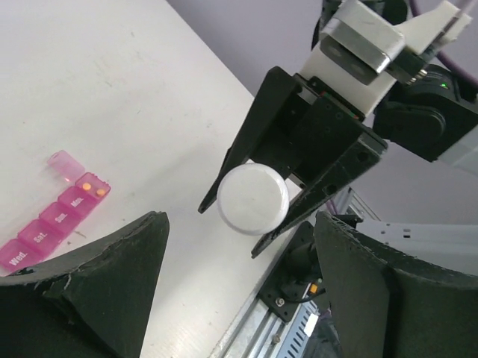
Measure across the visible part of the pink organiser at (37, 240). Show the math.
Real span ≈ 14.3 cm
Edges: (7, 269), (84, 169)
Span in pixels = √((84 − 7)² + (269 − 169)²) = 126 px
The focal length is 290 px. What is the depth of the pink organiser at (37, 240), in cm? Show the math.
Distance = focal length × real span ÷ span in pixels = 290 × 14.3 ÷ 126 = 32.9 cm
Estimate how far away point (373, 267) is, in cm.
8.1
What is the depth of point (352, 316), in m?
0.097
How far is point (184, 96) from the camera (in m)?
0.575
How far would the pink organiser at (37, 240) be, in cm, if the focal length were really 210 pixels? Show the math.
Distance = focal length × real span ÷ span in pixels = 210 × 14.3 ÷ 126 = 23.8 cm
